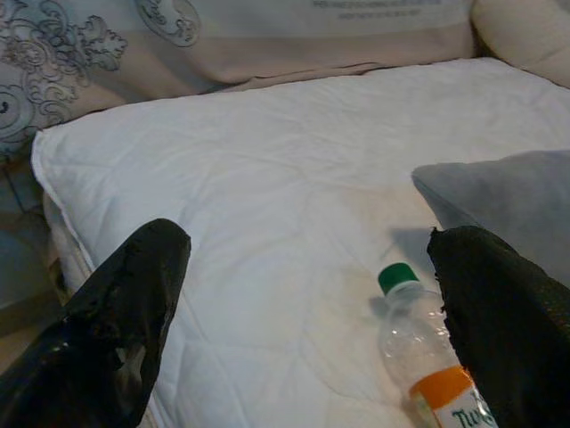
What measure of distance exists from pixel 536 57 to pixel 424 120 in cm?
57.2

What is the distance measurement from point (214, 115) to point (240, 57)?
17.1cm

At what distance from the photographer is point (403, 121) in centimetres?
63.4

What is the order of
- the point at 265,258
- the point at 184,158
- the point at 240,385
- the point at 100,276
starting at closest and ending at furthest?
the point at 100,276 → the point at 240,385 → the point at 265,258 → the point at 184,158

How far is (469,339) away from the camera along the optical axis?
0.08 metres

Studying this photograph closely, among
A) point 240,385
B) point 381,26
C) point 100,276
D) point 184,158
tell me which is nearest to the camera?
point 100,276

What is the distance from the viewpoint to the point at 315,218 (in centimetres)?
39.8

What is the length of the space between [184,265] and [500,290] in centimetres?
7.6

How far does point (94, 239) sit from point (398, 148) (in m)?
0.44

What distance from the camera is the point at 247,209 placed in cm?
39.1

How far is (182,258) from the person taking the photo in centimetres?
9.6

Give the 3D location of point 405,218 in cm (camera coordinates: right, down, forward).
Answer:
(14.4, 1.1, 42.3)

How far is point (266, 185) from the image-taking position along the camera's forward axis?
16.88 inches

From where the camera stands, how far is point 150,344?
0.07 meters

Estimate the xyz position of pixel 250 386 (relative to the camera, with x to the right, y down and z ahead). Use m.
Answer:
(-0.025, 0.133, 0.268)

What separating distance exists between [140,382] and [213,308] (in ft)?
0.81

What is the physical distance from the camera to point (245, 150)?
0.48 meters

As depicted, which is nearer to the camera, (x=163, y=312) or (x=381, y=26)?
(x=163, y=312)

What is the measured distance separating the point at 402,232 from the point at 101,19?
473mm

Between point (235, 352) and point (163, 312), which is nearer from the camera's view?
point (163, 312)

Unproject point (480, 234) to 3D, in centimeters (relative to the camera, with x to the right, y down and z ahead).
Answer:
(4.8, 0.6, 8.7)

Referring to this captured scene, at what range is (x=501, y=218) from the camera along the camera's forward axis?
279mm

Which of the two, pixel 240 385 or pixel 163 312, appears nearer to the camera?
pixel 163 312
